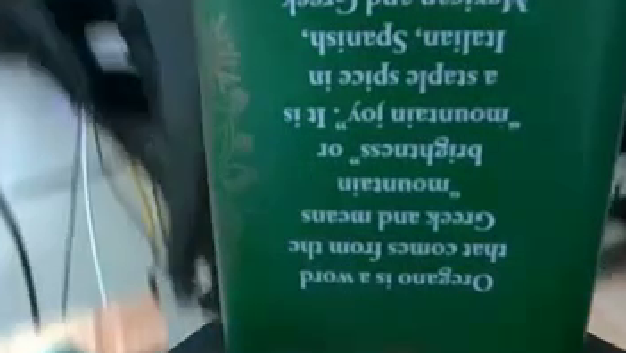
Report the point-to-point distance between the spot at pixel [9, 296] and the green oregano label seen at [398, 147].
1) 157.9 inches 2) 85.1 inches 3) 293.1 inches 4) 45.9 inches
2
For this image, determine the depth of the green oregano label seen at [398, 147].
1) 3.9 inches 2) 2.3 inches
2
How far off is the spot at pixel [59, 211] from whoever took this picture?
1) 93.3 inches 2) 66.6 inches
1
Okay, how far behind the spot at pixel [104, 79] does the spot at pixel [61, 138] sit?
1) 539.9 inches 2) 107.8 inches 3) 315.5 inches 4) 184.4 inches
2
